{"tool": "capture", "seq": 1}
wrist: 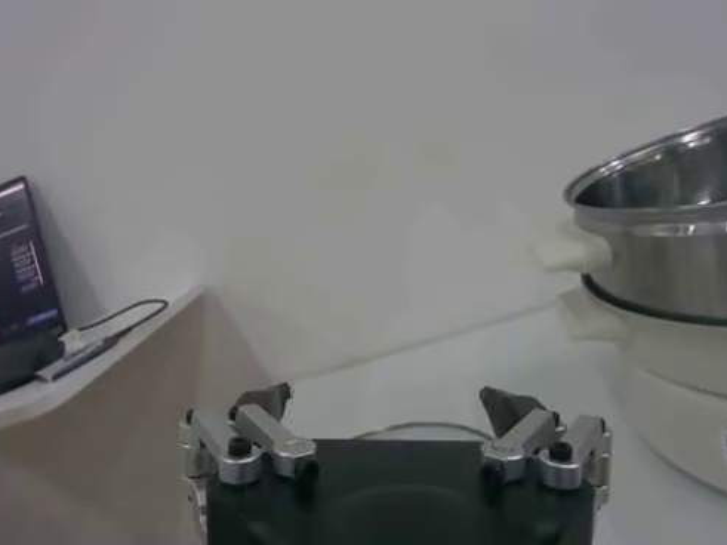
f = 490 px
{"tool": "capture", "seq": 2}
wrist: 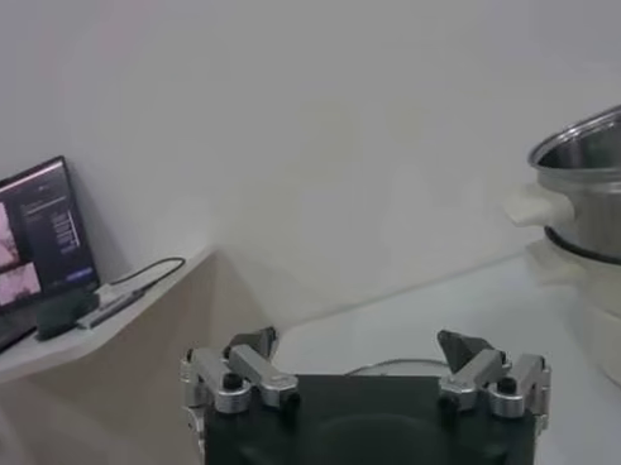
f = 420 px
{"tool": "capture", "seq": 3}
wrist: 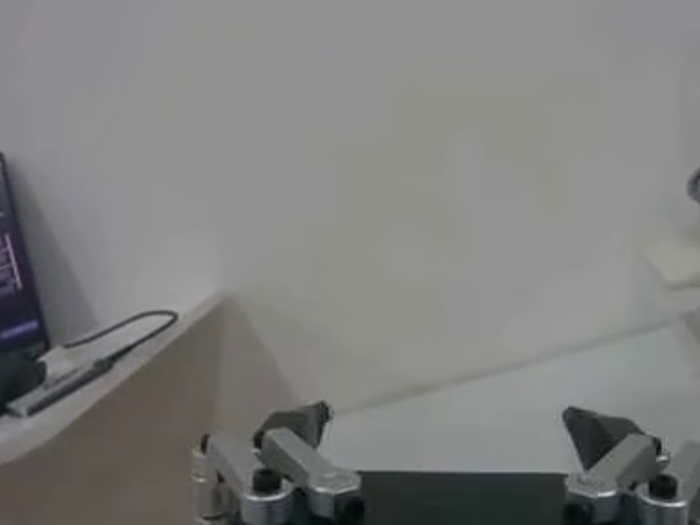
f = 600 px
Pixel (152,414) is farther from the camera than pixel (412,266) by 12.8 cm.
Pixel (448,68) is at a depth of 64.3 cm.
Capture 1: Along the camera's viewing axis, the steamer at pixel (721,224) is 25.7 cm out.
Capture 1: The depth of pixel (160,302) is 64.1 cm.
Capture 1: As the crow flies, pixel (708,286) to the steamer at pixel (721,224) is 4.0 cm.
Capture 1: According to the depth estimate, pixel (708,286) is 27.7 cm from the camera.
